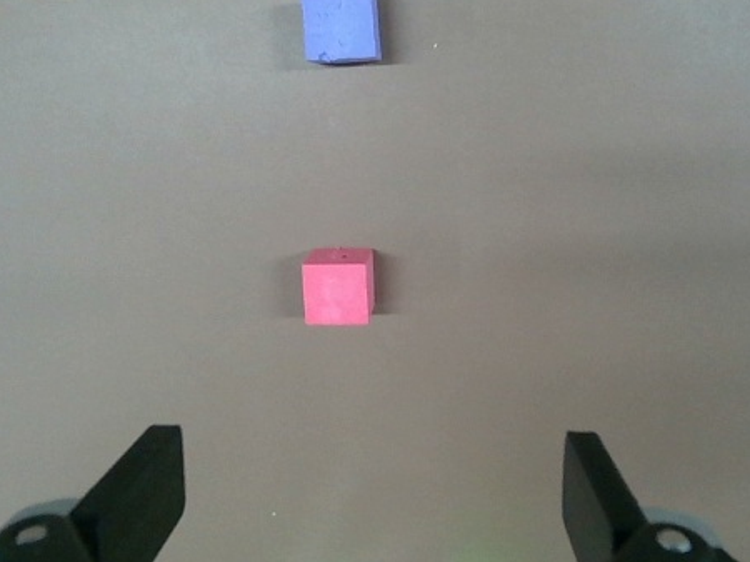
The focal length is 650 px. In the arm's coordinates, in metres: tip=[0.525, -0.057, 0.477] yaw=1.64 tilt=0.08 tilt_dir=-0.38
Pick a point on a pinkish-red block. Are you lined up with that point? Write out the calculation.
Pinkish-red block: pixel (337, 274)
Going straight down, the gripper lands at: (421, 209)
Error right in the picture ≈ -0.078 m
Error up in the picture ≈ -0.052 m
Picture right, in the arm's axes = (cos(yaw), sin(yaw)) = (cos(1.64), sin(1.64)) = (-0.069, 0.998)
Picture up, in the arm's axes = (-sin(yaw), cos(yaw)) = (-0.998, -0.069)
Move = error right * picture right + error up * picture up = -0.078 * (-0.069, 0.998) + (-0.052) * (-0.998, -0.069) = (0.057, -0.074) m
Target = tip + move = (0.525, -0.057) + (0.057, -0.074) = (0.582, -0.131) m
Length of the move = sqrt(0.057^2 + (-0.074)^2) = 0.093 m
Lined up (within 0.02 m)? 0.093 >= 0.02, so no
